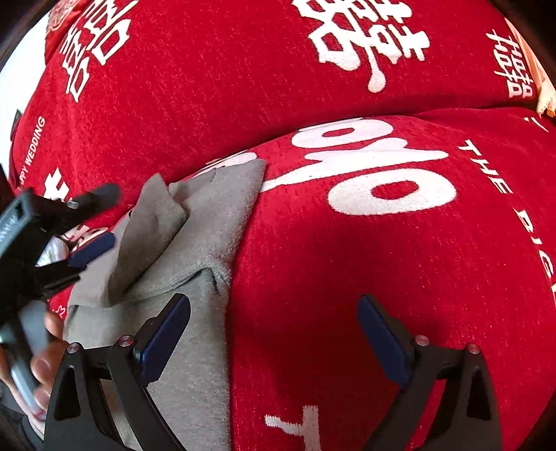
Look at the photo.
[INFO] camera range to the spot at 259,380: 110 mm.
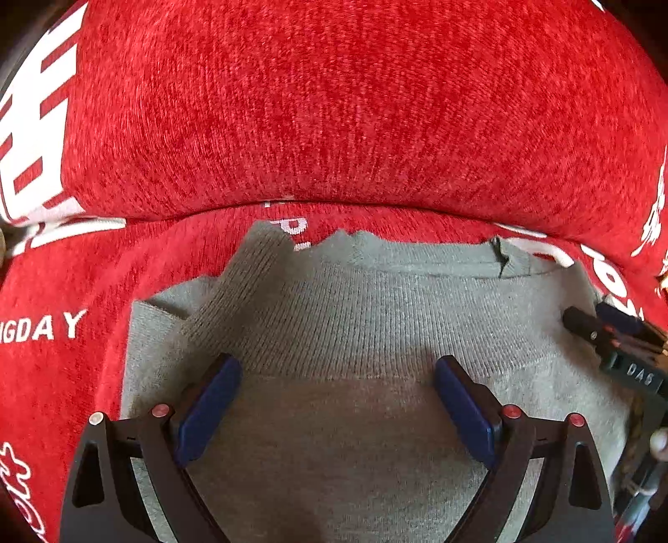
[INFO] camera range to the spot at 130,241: 190 mm.
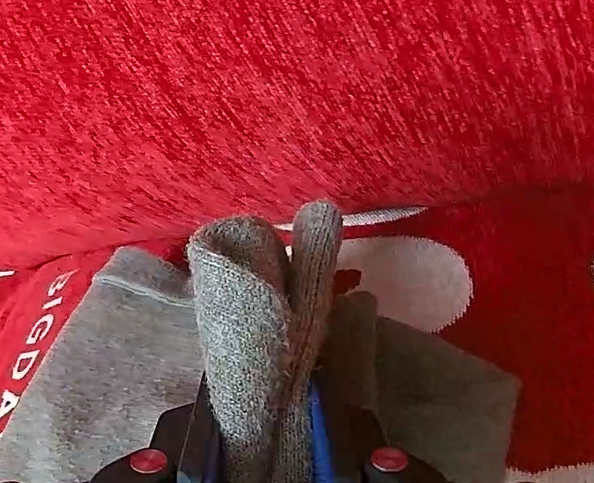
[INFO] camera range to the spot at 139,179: 215 mm.
